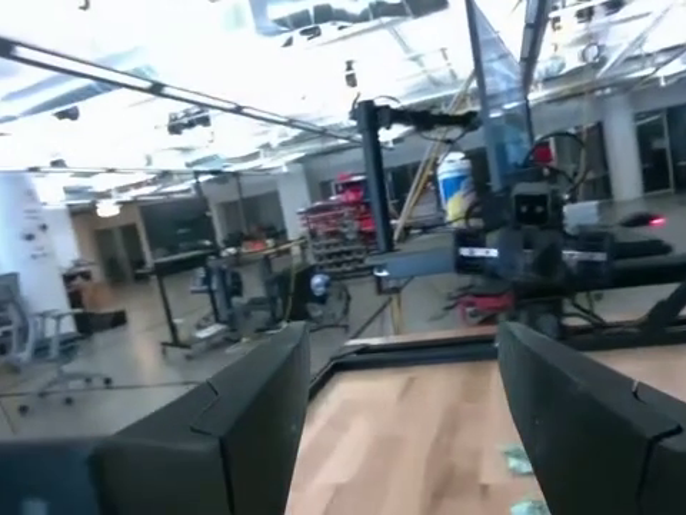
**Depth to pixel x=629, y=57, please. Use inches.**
151.5 in

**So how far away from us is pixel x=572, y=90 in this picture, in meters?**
3.991 m

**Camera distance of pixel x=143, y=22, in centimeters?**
310.0 cm

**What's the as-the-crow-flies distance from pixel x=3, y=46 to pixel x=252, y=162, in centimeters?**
210.2 cm

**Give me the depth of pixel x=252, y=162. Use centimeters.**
460.4 cm

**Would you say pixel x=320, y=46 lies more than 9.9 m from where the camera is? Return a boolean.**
False

